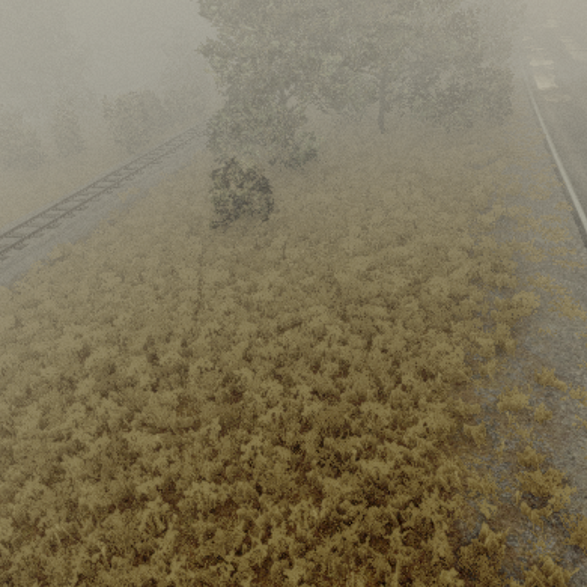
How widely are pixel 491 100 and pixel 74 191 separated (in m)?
24.6

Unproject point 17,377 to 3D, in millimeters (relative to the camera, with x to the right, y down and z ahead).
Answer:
(-7574, 2222, 13197)

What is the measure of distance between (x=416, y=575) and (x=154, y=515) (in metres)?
4.55

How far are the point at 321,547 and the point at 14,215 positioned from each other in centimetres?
2407

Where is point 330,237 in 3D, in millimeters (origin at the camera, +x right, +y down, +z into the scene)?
(1386, -2254, 18500)

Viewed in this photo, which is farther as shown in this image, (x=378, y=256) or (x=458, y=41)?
(x=458, y=41)

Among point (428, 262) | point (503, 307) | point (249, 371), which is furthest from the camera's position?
point (428, 262)

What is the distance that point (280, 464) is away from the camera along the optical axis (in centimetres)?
959

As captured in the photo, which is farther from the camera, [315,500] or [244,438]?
[244,438]

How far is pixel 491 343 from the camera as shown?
39.3 feet

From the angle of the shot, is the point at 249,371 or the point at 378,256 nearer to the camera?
the point at 249,371

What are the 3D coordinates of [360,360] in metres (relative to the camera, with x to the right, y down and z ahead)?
(1.63, 1.58, 12.33)

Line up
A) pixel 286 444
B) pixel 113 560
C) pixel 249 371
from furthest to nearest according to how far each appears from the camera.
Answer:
pixel 249 371, pixel 286 444, pixel 113 560

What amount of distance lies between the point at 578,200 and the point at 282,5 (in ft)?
46.2

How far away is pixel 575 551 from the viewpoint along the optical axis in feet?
27.2

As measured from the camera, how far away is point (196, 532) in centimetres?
898

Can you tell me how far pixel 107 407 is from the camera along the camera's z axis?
38.8 ft

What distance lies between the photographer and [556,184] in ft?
65.4

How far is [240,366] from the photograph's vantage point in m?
12.3

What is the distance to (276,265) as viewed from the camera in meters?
17.1

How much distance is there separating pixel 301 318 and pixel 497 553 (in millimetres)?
7404
